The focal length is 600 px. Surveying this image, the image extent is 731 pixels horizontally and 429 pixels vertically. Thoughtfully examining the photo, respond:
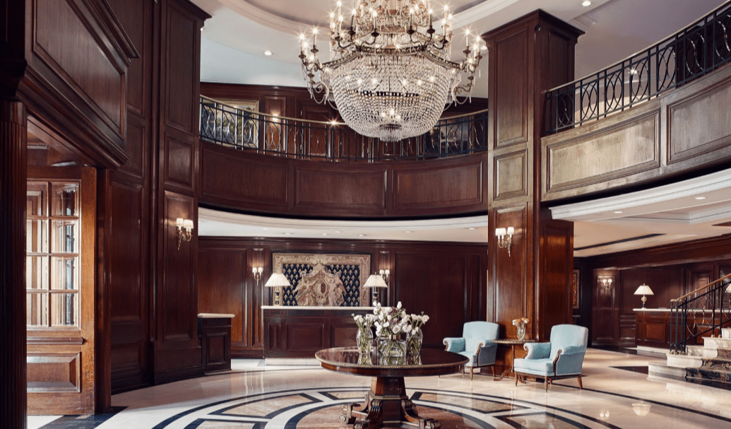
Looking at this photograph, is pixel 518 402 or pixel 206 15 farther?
pixel 206 15

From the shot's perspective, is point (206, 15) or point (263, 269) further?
point (263, 269)

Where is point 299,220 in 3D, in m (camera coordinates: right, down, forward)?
(-1.26, 0.12, 11.43)

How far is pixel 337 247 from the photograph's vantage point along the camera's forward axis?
13.8 m

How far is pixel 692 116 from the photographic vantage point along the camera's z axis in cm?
690

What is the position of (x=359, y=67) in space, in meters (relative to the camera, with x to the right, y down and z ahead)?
(-0.07, -1.65, 6.70)

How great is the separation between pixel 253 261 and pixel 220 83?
4.23m

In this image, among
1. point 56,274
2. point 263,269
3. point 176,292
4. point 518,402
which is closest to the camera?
point 56,274

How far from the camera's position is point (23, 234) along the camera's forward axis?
143 inches

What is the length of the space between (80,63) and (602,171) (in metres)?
6.63

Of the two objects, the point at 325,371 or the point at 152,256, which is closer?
the point at 152,256

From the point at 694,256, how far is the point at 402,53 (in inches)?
405

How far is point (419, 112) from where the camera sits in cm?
710

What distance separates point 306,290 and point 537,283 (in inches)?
236

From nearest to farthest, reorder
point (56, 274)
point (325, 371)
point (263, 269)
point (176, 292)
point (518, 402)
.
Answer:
point (56, 274) < point (518, 402) < point (176, 292) < point (325, 371) < point (263, 269)

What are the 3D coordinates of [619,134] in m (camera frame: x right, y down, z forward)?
(3.41, -1.07, 8.02)

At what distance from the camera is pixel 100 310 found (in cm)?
602

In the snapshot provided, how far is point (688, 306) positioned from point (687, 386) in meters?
8.07

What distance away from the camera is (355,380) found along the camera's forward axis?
9.23 meters

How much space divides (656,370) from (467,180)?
15.3 feet

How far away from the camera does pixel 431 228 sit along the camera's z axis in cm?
1142

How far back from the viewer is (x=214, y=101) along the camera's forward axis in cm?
1005

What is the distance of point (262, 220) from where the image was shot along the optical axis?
36.4 ft
